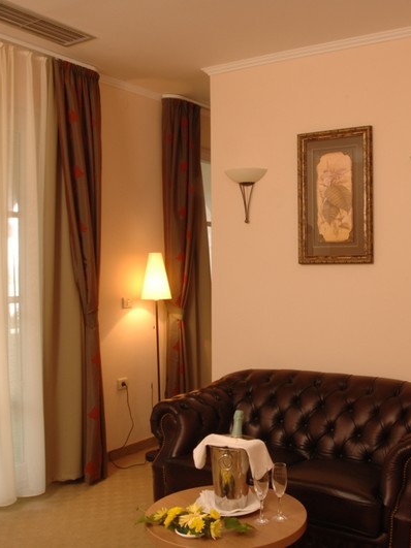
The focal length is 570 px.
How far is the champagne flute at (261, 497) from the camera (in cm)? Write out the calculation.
Endpoints: (262, 475), (262, 524)
Actual span ≈ 18.3 cm
Apparent span = 524 - 475 = 49 px
Depth = focal length * actual span / apparent span = 570 * 18.3 / 49 = 212.9 cm
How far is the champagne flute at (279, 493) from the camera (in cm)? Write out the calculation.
Endpoints: (279, 462), (279, 521)
Actual span ≈ 22.6 cm
Apparent span = 521 - 462 = 59 px
Depth = focal length * actual span / apparent span = 570 * 22.6 / 59 = 218.3 cm
